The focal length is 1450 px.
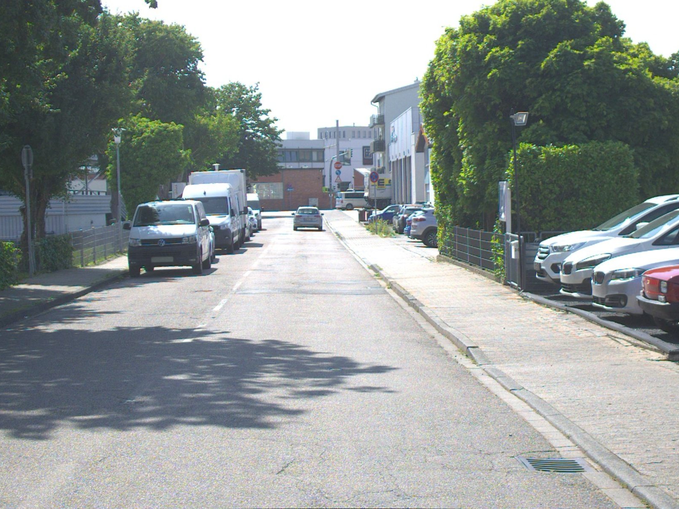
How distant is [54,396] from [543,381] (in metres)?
4.66

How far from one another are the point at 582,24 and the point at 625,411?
20532 mm

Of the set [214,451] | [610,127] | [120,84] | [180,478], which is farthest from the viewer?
[120,84]

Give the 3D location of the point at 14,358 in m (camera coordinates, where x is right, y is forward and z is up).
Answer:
(-3.81, 17.07, -1.21)

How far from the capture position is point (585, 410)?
11693 mm

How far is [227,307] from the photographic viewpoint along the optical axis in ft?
81.0

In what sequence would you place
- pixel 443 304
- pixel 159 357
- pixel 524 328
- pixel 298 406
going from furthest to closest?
pixel 443 304, pixel 524 328, pixel 159 357, pixel 298 406

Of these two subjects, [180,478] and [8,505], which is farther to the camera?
[180,478]

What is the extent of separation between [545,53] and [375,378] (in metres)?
17.8

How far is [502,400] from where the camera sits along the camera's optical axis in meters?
12.7

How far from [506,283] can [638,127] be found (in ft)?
14.8

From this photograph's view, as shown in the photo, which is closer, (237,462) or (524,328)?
(237,462)

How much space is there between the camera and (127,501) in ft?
26.5

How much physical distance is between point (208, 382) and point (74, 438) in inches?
140

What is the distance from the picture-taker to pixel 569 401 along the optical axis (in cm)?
1242

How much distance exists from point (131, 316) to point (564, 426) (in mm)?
13114

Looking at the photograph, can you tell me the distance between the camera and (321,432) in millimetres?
10732

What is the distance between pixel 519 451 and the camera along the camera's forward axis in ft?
32.6

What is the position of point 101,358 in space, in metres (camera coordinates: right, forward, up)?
(-2.72, 16.62, -1.18)

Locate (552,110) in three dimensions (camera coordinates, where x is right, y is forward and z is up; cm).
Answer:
(443, 3025, 299)

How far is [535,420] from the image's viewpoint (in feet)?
37.6

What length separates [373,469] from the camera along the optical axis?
9250 mm

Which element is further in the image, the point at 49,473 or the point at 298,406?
the point at 298,406
